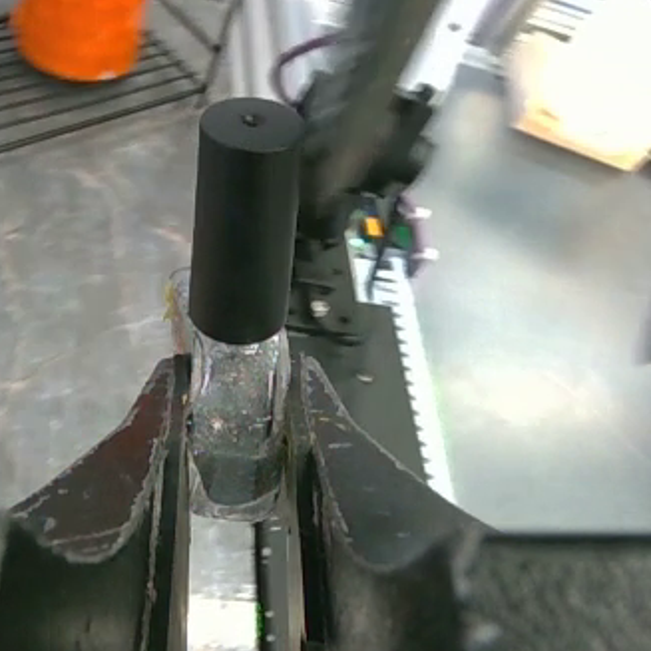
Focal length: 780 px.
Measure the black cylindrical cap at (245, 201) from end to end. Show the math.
True span ≈ 3.7 cm
Endpoints: (235, 343), (254, 97)
Span in the image = √((254 - 235)² + (343 - 97)²) = 247 px
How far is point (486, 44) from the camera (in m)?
0.820
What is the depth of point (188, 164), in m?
0.576
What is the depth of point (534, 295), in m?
0.624
